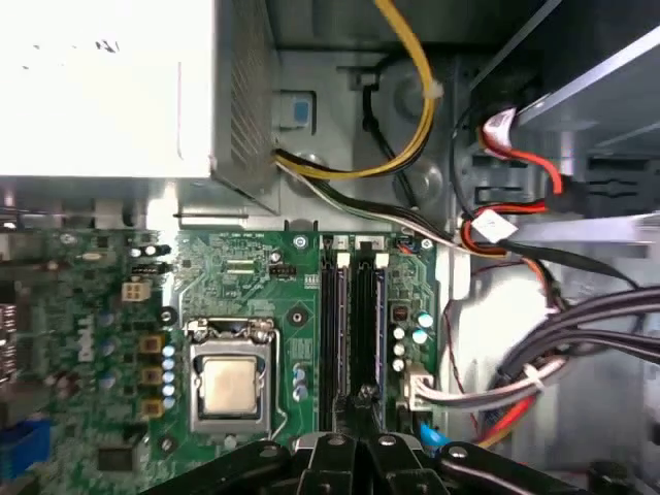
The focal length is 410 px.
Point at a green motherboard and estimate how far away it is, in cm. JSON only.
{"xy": [150, 320], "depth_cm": 23.4}
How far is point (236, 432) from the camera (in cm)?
23.3
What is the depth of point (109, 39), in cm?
9.1
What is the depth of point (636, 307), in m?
0.164
